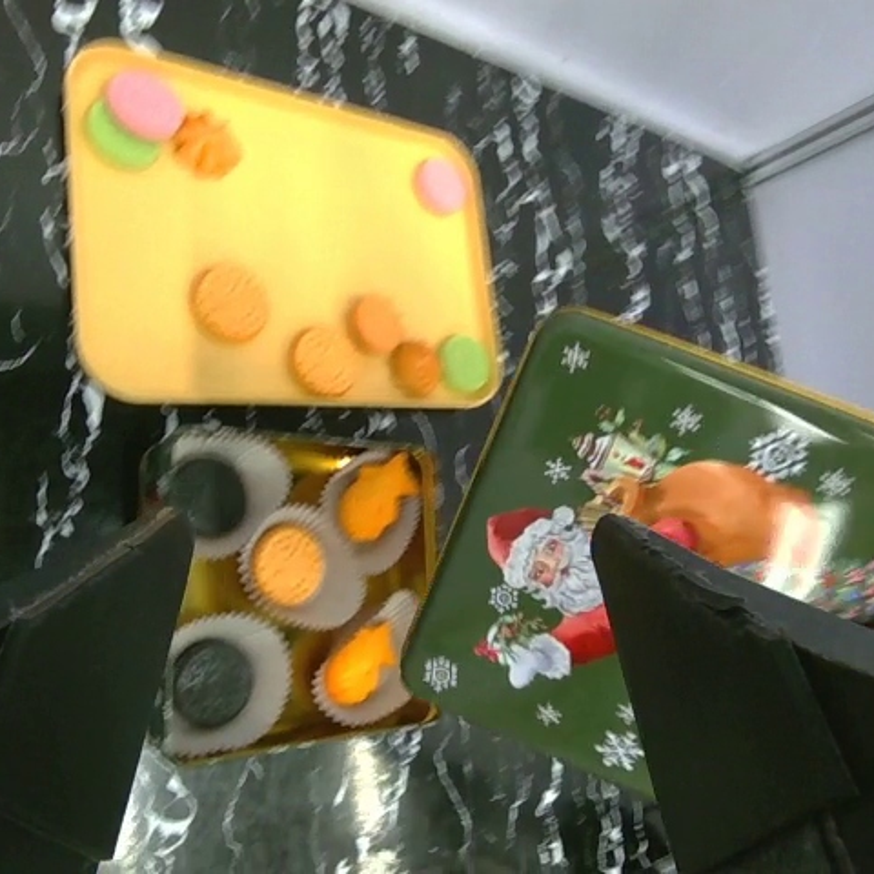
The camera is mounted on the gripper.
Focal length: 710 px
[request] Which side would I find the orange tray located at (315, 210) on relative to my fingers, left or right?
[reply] left
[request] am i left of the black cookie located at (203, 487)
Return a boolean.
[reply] false
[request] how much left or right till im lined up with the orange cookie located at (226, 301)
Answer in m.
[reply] left 0.108 m
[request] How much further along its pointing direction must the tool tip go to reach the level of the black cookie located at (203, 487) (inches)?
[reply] 6.3 in
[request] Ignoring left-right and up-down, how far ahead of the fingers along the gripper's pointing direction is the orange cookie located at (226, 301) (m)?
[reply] 0.267 m
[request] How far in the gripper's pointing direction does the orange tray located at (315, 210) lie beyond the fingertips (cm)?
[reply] 36.6 cm
